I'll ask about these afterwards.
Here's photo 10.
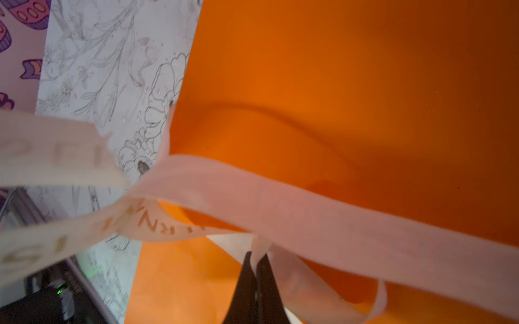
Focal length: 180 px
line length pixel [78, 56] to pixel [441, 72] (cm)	40.9
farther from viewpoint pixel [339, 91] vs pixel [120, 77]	pixel [120, 77]
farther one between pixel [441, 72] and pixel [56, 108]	pixel [56, 108]
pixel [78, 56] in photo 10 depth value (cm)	27.0
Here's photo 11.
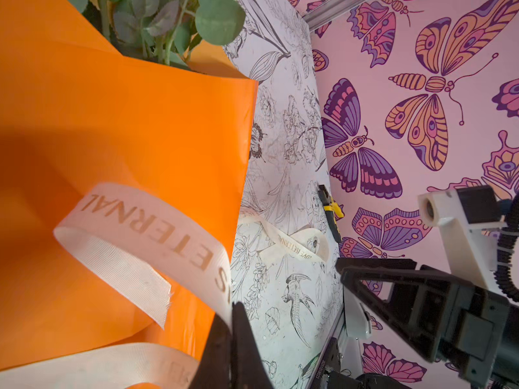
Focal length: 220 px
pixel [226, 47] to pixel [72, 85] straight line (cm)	23.8
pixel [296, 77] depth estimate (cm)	49.8
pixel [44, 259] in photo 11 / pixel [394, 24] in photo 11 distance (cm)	75.6
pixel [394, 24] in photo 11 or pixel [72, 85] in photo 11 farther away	pixel [394, 24] in photo 11
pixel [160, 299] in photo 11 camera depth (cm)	15.7
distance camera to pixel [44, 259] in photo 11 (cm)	9.9
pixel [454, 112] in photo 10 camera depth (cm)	9.3
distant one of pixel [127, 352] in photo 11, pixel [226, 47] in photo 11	pixel [226, 47] in photo 11
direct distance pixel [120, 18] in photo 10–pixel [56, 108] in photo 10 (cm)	19.7
